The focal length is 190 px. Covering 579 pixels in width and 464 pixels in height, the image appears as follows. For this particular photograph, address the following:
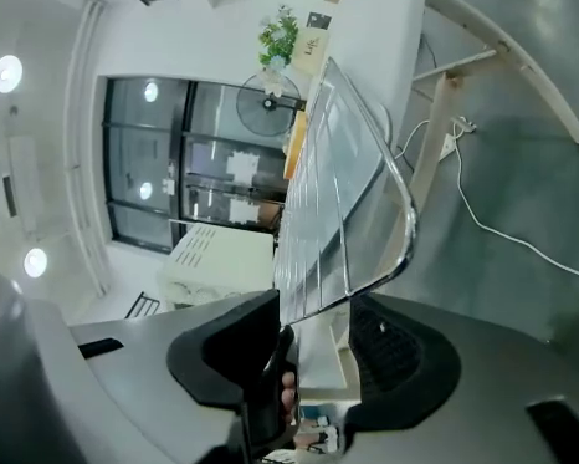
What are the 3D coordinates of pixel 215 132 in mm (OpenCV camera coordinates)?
(-1242, -1571, 2720)

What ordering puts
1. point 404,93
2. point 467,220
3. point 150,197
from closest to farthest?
point 404,93, point 467,220, point 150,197

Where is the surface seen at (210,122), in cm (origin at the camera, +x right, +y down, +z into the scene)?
(-132.5, -171.7, 264.3)

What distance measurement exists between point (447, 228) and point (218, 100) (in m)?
3.313

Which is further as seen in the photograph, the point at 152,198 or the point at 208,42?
the point at 152,198

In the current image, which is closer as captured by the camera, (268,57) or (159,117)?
(268,57)

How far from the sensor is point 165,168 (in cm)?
299.3

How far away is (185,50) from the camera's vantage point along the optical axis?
72.56 inches

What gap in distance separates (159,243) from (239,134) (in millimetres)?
2890

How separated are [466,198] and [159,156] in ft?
13.178

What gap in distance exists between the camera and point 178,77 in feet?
6.929

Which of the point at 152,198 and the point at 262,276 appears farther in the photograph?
the point at 152,198

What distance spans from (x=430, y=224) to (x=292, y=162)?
789 mm

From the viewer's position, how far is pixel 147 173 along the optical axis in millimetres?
3037

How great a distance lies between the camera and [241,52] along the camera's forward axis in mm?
1919

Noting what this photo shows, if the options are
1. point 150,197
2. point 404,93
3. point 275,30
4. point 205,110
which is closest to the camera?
point 404,93

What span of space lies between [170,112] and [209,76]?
0.976 metres

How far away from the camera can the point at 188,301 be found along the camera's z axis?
1.238 ft

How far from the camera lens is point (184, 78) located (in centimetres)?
218.1

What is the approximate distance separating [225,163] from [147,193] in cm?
178.3

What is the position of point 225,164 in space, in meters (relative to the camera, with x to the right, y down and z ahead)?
(-1.096, -1.098, 2.978)

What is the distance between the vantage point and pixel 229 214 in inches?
134.64

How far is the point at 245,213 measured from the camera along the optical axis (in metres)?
3.412
